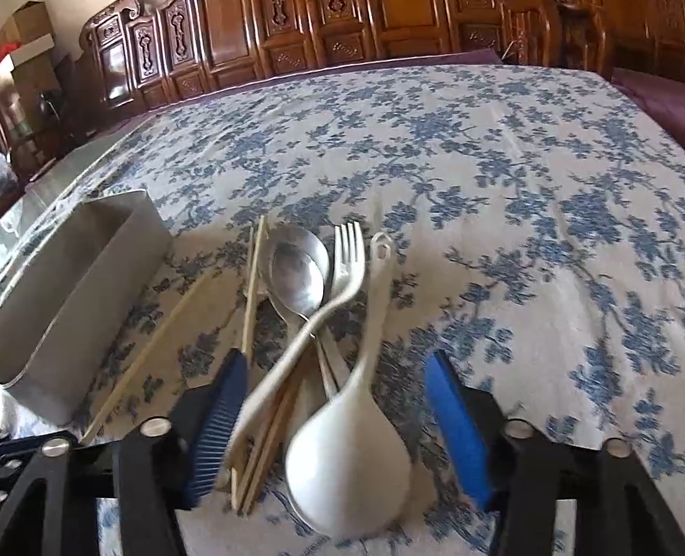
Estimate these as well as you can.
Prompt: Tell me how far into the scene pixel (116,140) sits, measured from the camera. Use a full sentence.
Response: Pixel (116,140) is at a depth of 69.6 centimeters.

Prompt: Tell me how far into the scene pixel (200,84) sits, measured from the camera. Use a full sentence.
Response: Pixel (200,84) is at a depth of 130.4 centimeters.

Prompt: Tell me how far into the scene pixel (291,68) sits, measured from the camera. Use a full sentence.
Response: Pixel (291,68) is at a depth of 119.0 centimeters.

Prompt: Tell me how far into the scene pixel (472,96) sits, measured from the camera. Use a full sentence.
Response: Pixel (472,96) is at a depth of 42.1 centimeters.

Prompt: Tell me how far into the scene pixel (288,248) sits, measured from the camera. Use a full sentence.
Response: Pixel (288,248) is at a depth of 21.3 centimeters.

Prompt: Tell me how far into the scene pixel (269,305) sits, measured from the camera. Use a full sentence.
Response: Pixel (269,305) is at a depth of 23.0 centimeters.

